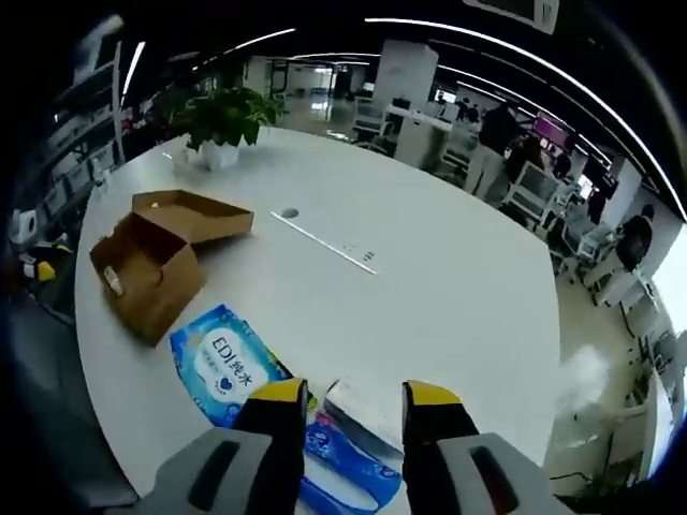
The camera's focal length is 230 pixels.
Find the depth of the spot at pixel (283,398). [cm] roughly 8.5 centimeters
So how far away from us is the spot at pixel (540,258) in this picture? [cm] roughly 57.3 centimeters
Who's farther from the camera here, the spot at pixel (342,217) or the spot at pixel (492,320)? the spot at pixel (342,217)
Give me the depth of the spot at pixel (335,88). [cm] roughly 386.4 centimeters
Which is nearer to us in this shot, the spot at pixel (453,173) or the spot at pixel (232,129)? the spot at pixel (232,129)
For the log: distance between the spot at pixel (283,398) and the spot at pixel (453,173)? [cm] roughly 315.1 centimeters
